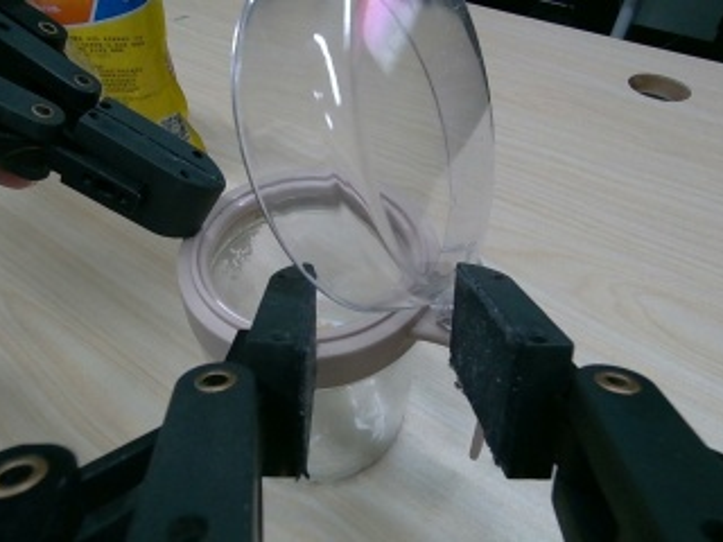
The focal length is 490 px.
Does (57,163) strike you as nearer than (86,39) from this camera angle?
Yes

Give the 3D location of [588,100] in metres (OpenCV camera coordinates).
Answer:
(0.186, -0.140, 0.409)

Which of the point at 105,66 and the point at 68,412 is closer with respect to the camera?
the point at 68,412

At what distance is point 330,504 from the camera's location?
0.618ft

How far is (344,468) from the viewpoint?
0.189m

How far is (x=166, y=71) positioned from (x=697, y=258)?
31.8 centimetres

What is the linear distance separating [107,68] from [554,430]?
0.894 ft

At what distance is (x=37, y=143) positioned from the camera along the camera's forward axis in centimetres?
11.7

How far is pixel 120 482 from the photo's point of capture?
0.061 meters

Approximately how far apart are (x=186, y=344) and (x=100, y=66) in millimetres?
153

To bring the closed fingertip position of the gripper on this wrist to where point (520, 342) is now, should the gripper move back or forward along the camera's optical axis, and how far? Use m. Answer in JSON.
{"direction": "back", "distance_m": 0.040}

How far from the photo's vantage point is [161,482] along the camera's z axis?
50mm

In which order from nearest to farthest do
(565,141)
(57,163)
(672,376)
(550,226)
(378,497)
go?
(57,163), (378,497), (672,376), (550,226), (565,141)

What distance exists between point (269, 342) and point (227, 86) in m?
0.383

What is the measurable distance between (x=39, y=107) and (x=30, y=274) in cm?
17.9

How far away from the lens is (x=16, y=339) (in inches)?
9.09

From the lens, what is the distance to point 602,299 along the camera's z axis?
0.265 m

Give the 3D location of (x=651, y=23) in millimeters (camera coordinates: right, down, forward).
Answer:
(837, -715, 1439)

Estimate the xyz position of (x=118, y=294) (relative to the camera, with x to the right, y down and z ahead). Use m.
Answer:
(-0.127, 0.012, 0.252)

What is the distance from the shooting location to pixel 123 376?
22.1 cm

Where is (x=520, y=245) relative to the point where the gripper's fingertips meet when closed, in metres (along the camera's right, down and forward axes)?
(0.088, -0.022, 0.177)

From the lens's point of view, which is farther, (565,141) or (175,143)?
(565,141)

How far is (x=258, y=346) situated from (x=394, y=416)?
133mm

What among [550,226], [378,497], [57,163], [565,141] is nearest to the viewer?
[57,163]

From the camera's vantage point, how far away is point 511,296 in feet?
0.284

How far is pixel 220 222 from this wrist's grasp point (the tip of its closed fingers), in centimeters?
6.7

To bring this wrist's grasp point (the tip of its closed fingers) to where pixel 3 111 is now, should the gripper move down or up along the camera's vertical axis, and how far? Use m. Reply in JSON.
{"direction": "up", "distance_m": 0.044}
